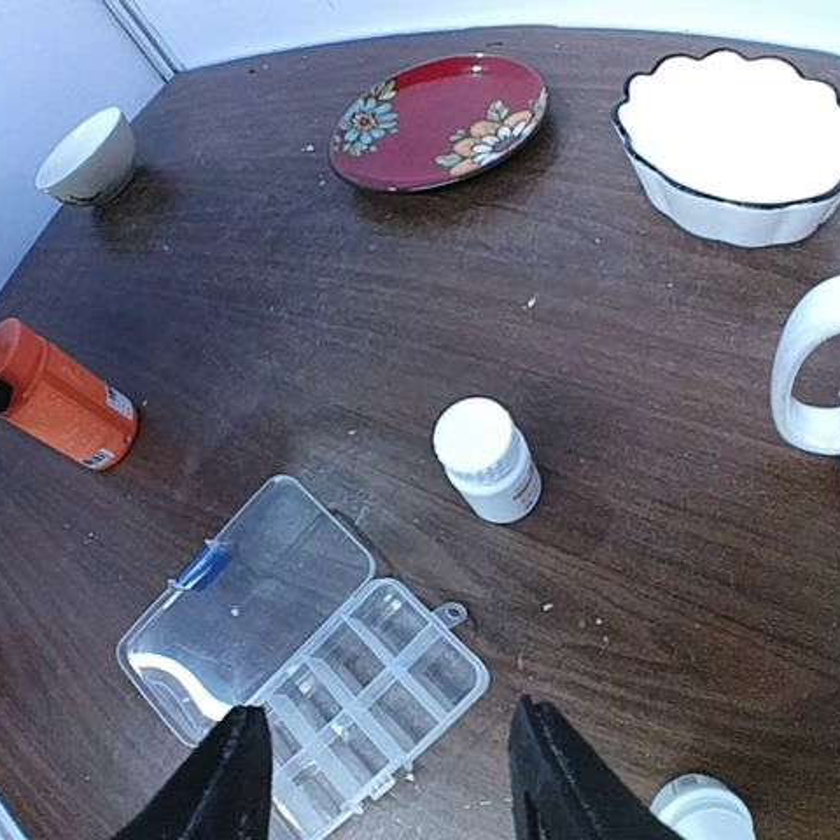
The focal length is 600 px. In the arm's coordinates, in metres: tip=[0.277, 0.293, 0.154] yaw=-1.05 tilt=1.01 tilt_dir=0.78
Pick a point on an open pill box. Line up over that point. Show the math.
Open pill box: at (270, 618)
Going straight down, the gripper lands at: (525, 729)
Gap right in the image ≈ -0.116 m
Gap up in the image ≈ 0.056 m
Image right, in the arm's axes = (cos(yaw), sin(yaw)) = (cos(-1.05), sin(-1.05)) = (0.498, -0.867)
Image up, in the arm's axes = (-sin(yaw), cos(yaw)) = (0.867, 0.498)
Move = gap right * image right + gap up * image up = -0.116 * (0.498, -0.867) + 0.056 * (0.867, 0.498) = (-0.009, 0.128) m
Goal = tip + move = (0.277, 0.293) + (-0.009, 0.128) = (0.268, 0.421) m
Distance to move = sqrt((-0.009)^2 + 0.128^2) = 0.128 m
Already lined up (within 0.02 m)? 0.128 >= 0.02, so no
